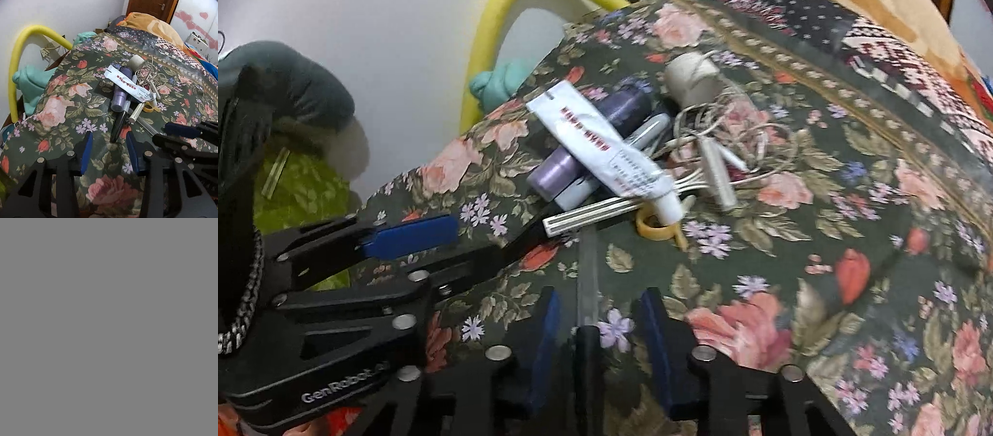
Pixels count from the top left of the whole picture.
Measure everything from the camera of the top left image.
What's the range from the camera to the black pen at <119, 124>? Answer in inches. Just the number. 5.9
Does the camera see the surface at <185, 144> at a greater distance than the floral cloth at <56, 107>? No
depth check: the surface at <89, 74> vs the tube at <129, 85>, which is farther surface at <89, 74>
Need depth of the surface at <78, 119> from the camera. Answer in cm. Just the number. 14.2
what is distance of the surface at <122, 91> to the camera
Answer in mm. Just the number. 150
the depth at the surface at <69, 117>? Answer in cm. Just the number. 14.1
